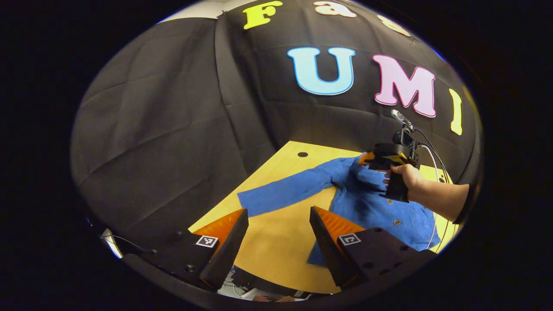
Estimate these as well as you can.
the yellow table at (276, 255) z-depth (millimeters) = 277
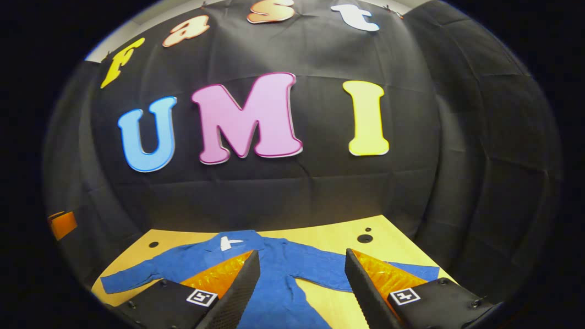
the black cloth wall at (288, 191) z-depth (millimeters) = 617
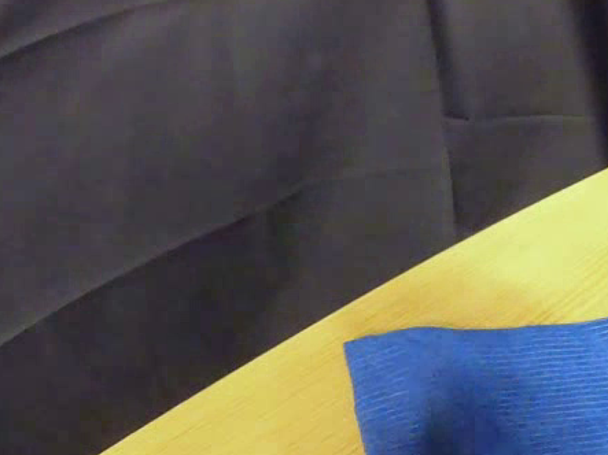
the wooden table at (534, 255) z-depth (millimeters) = 253
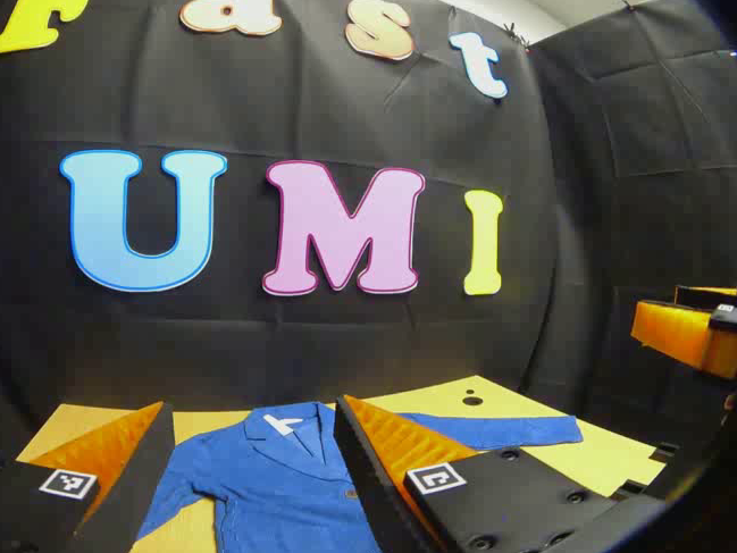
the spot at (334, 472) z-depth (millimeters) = 539
